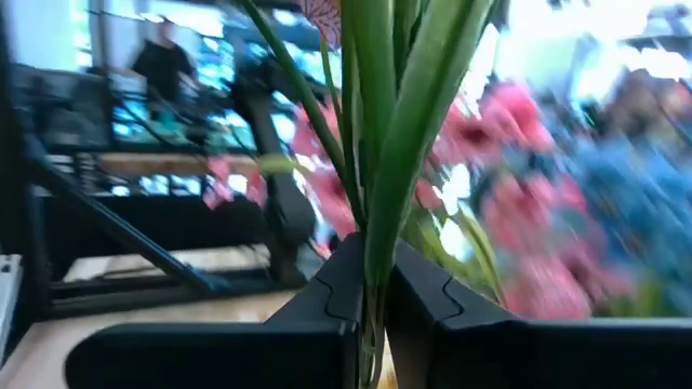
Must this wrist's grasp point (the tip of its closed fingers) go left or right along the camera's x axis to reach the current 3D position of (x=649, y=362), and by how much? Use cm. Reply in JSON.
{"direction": "right", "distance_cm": 2.1}

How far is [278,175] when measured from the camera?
1.990ft

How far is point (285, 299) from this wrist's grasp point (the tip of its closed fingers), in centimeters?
53.5

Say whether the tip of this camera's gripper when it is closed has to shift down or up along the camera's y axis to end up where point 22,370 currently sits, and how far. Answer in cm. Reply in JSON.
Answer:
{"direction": "down", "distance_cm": 19.5}

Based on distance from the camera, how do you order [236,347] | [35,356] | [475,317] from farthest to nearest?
1. [35,356]
2. [475,317]
3. [236,347]

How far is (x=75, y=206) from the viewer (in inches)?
18.99

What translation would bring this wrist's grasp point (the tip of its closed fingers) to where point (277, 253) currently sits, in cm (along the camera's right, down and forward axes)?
(-12.6, 8.8, 50.0)

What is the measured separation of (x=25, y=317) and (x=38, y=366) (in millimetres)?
93

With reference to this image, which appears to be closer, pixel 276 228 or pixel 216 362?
pixel 216 362

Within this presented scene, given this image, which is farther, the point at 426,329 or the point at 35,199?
the point at 35,199

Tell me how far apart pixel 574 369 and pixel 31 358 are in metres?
0.61

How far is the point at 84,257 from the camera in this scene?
0.65 m

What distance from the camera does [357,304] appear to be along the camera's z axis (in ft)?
0.21

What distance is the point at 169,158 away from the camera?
1.52 m

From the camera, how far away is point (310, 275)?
0.63 metres

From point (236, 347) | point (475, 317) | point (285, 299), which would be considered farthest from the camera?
point (285, 299)

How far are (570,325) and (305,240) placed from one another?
22.72 inches

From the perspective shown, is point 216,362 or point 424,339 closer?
point 216,362

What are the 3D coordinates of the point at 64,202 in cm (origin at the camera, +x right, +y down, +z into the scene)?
(-38.4, 1.5, 47.8)

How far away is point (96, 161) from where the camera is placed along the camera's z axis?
146.5 cm

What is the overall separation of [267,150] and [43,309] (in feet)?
1.30

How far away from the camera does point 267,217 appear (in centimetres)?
60.8

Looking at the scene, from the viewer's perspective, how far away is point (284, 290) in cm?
61.4

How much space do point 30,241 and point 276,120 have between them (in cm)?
38.9

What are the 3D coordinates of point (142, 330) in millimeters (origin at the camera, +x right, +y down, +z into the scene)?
(-20, 14, 34)

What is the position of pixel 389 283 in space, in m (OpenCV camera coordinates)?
(0.011, 0.022, 0.085)

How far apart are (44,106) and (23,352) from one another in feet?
5.43
